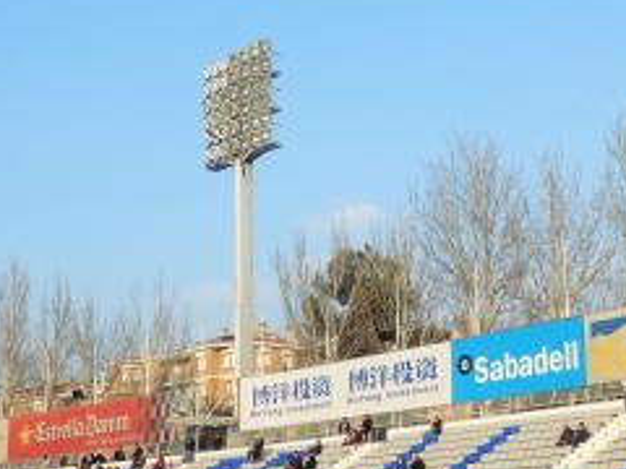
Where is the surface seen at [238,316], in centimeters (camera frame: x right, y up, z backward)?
(-334, -373, -5757)

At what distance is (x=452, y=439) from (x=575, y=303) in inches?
633

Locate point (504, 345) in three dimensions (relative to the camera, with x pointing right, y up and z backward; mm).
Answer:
(6855, -3967, -44696)

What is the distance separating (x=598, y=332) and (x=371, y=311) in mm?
37521

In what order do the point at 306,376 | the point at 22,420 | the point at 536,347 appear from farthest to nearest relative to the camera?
the point at 22,420 → the point at 306,376 → the point at 536,347

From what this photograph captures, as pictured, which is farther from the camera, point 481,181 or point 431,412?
point 481,181

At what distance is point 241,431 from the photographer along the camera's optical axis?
56.8 metres

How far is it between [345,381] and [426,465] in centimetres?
814

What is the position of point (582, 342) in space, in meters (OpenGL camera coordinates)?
(9.03, -3.63, -41.67)

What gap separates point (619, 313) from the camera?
4034cm

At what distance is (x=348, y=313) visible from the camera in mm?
79620

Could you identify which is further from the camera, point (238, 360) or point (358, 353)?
point (358, 353)

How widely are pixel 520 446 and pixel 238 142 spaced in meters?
23.7

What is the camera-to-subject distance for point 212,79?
62.2 meters

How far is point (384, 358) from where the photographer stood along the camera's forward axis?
50075mm

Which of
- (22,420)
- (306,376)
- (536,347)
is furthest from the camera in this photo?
(22,420)

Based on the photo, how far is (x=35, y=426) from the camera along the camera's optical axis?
2653 inches

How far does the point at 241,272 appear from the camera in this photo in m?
58.0

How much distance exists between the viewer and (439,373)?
47.5 metres

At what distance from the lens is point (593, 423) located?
4092 cm

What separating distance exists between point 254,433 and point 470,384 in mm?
13776

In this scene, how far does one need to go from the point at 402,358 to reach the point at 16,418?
92.7 feet

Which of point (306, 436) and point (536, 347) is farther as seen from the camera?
point (306, 436)
